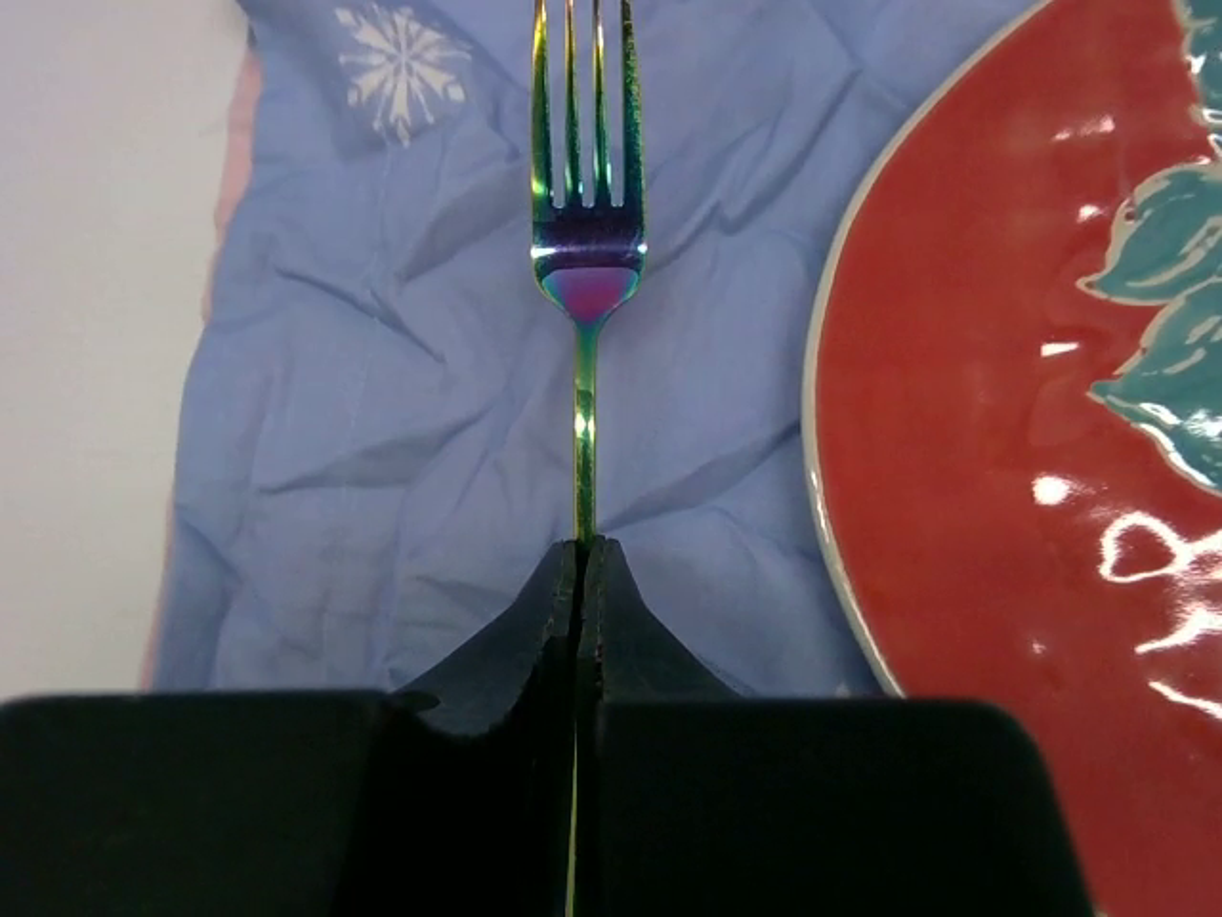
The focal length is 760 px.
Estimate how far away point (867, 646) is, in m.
0.144
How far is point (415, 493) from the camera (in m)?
0.187
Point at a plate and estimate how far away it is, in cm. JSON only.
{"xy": [1012, 415], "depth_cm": 15.6}
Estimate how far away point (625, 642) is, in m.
0.094
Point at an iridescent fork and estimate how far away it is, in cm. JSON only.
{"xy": [587, 253], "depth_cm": 15.2}
